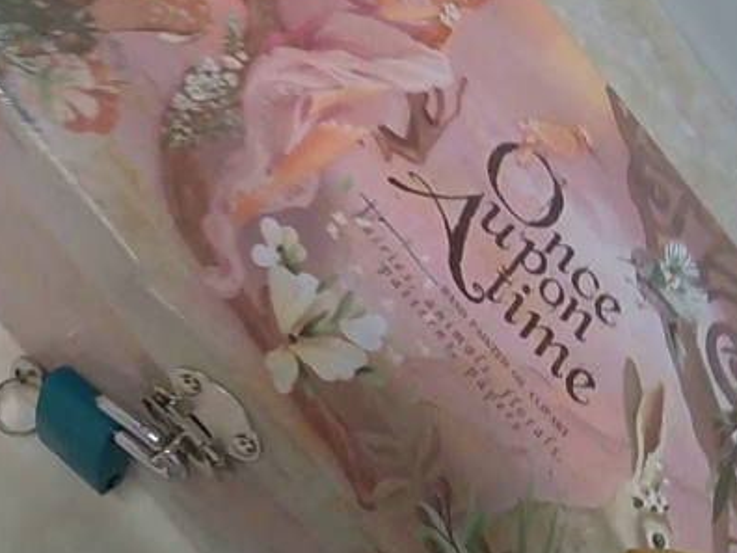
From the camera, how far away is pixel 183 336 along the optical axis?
0.427 ft

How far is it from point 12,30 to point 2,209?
37 millimetres

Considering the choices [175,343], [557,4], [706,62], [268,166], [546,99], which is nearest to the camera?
[175,343]

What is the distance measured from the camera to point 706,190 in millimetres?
448

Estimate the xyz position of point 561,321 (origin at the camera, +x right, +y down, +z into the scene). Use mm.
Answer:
(48, 11, 191)

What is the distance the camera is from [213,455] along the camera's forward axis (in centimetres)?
13.8

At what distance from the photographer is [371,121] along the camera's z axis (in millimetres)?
181

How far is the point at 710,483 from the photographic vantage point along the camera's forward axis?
199 mm

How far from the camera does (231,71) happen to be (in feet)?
0.529

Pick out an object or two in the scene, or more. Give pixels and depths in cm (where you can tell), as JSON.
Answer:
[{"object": "small silver ring", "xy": [12, 403]}, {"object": "tiny blue-teal padlock", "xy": [80, 431], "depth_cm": 16.7}, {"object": "pink illustrated tin", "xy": [401, 211], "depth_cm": 17.4}, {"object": "silver hasp", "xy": [201, 421], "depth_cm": 13.9}]

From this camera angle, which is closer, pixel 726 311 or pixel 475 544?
pixel 475 544

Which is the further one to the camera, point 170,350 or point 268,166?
point 268,166

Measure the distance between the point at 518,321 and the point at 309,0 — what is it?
9.4 cm

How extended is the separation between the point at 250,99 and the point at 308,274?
0.042 m

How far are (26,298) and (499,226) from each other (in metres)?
0.119

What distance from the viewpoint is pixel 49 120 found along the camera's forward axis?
130 millimetres

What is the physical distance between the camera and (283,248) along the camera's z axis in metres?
0.150

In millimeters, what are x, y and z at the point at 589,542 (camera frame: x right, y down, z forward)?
(49, 59, 166)
